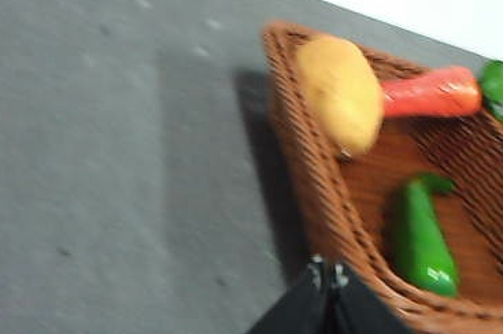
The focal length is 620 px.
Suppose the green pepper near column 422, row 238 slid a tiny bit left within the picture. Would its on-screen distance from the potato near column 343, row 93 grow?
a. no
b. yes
a. no

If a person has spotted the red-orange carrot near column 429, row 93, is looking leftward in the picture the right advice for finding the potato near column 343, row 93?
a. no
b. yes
b. yes

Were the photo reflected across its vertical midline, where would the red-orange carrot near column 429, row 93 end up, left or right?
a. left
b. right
a. left

